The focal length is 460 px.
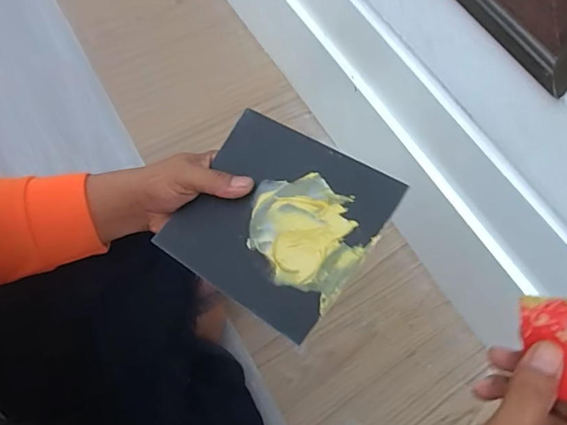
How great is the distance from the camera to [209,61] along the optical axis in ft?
2.945

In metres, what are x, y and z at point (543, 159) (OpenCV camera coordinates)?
(0.243, -0.050, 0.419)

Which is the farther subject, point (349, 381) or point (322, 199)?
point (349, 381)

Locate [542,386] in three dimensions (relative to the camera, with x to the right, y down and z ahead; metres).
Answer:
(0.144, 0.097, 0.249)

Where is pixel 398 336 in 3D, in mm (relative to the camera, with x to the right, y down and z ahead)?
(171, 185, 681)

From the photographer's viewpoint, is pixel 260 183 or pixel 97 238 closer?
pixel 260 183

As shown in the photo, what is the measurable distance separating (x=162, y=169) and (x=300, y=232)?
0.134m

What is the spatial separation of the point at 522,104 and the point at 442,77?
0.113 m

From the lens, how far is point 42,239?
0.439 meters

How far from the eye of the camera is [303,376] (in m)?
0.660

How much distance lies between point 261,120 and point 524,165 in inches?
10.27

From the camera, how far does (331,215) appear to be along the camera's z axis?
380 mm

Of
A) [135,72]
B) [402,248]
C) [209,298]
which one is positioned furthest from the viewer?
[135,72]

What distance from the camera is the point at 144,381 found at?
0.516 m

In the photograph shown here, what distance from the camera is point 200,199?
0.420 m

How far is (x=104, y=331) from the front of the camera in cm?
53.0

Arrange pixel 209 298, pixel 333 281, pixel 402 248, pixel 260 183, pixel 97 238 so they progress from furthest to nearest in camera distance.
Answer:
pixel 402 248
pixel 209 298
pixel 97 238
pixel 260 183
pixel 333 281

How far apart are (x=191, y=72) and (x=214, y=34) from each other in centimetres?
9.4

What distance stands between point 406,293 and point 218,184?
0.416 metres

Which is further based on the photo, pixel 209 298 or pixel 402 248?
pixel 402 248

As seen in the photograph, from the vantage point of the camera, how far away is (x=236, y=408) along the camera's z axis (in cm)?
51.8

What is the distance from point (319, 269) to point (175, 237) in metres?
0.135

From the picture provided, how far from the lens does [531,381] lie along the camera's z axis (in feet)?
0.827
